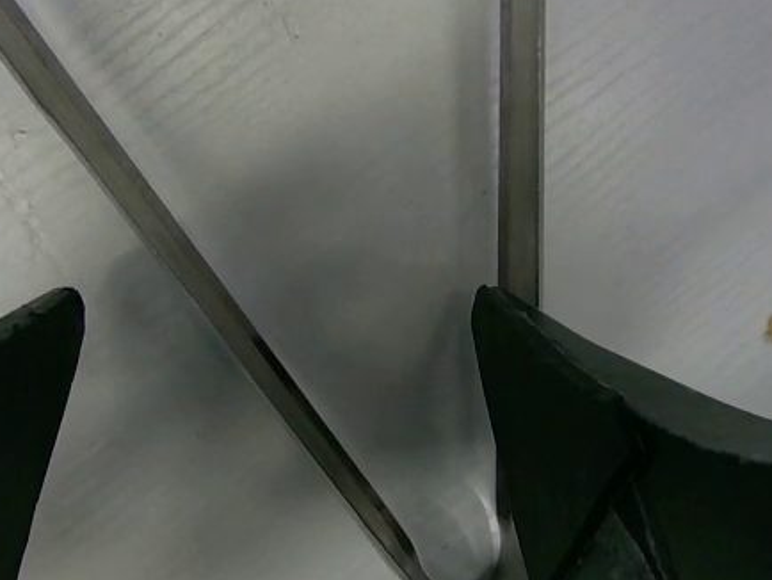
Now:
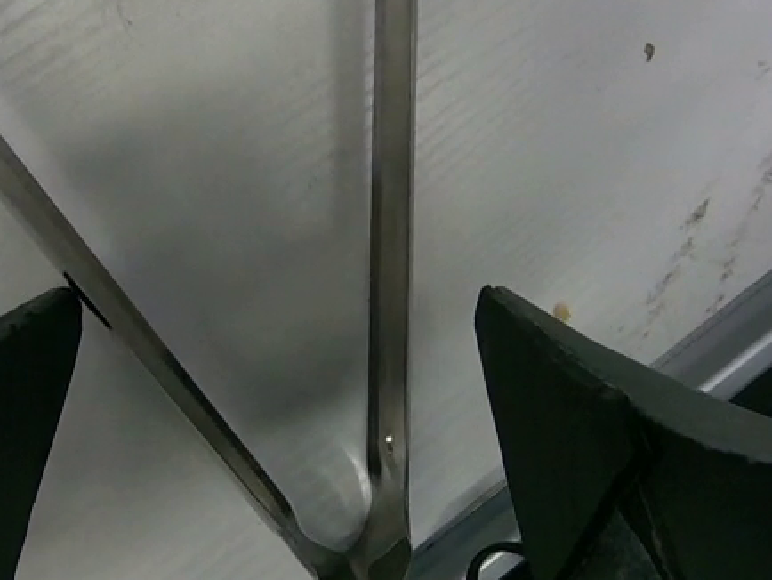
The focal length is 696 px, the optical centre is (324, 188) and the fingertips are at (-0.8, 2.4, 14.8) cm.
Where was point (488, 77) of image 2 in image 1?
[676, 65]
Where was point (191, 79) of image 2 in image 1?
[356, 89]
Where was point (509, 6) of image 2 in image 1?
out of view
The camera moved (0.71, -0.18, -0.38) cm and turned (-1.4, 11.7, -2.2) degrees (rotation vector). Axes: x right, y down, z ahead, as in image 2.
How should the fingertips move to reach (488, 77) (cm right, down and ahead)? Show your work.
Match in image 1: (676, 65)
Lens distortion: small, but the shift is too small to rely on once the turn is undone
Estimated depth ~ 17.7 cm
Right of the camera = (x - centre x) * depth / focal length = (488 - 324) * 17.7 / 696 = 4.2 cm
Down from the camera = (y - centre y) * depth / focal length = (77 - 188) * 17.7 / 696 = -2.8 cm
Offset = (right, down, depth) - fingertips = (4.2, -2.8, 17.7) - (-0.8, 2.4, 14.8) = (5.0, -5.2, 2.9) cm
Is that point where the fingertips would close? no
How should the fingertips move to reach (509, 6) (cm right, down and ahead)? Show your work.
Match in image 1: out of view, so can't triangulate
Estimated depth ~ 17.6 cm
Right of the camera = (x - centre x) * depth / focal length = (509 - 324) * 17.6 / 696 = 4.7 cm
Down from the camera = (y - centre y) * depth / focal length = (6 - 188) * 17.6 / 696 = -4.6 cm
Offset = (right, down, depth) - fingertips = (4.7, -4.6, 17.6) - (-0.8, 2.4, 14.8) = (5.5, -7.0, 2.8) cm
Is that point where the fingertips would close? no
